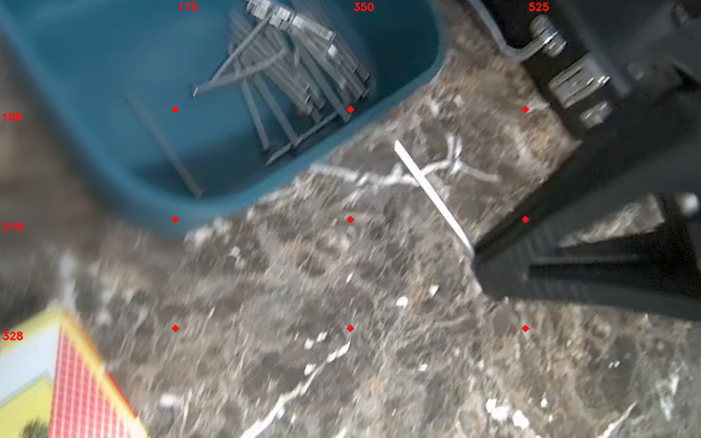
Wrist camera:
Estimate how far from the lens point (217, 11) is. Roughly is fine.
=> 321 millimeters.
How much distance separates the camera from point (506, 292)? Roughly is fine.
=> 180 millimeters.
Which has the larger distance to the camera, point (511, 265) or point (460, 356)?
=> Point (460, 356).
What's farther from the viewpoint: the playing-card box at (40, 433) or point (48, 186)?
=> Point (48, 186).
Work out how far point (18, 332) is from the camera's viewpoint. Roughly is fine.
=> 190 millimeters.
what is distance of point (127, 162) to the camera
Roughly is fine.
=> 254 millimeters.
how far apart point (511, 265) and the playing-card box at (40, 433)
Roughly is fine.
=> 189 millimeters.
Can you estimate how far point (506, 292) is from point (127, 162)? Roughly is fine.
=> 196 millimeters.
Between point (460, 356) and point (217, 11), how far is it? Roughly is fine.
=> 265 millimeters.
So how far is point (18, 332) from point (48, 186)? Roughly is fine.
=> 74 millimeters.
